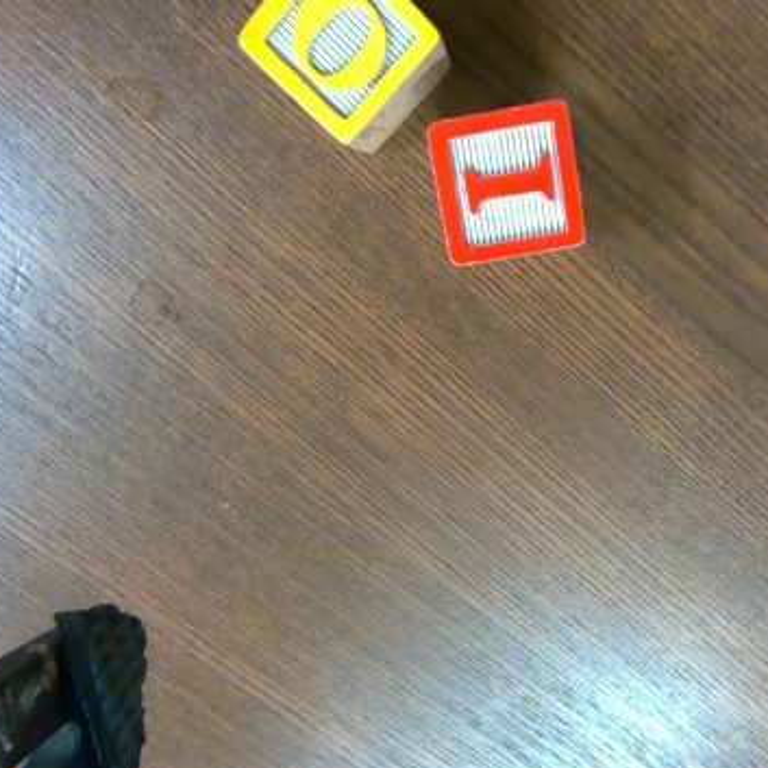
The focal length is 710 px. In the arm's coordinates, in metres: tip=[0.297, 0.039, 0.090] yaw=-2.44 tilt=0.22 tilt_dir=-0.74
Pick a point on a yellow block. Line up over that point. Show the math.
Yellow block: pixel (351, 53)
Going straight down, the gripper lands at: (497, 429)
Offset right in the image ≈ -0.030 m
Offset up in the image ≈ 0.088 m
Image right, in the arm's axes = (cos(yaw), sin(yaw)) = (cos(-2.44), sin(-2.44)) = (-0.764, -0.645)
Image up, in the arm's axes = (-sin(yaw), cos(yaw)) = (0.645, -0.764)
Move = offset right × image right + offset up × image up = -0.030 × (-0.764, -0.645) + 0.088 × (0.645, -0.764) = (0.080, -0.048) m
New position = tip + move = (0.297, 0.039) + (0.080, -0.048) = (0.377, -0.009) m
Length of the move = √(0.080² + (-0.048)²) = 0.093 m
Lined up to begin with (within 0.02 m)? 0.093 ≥ 0.02, so no
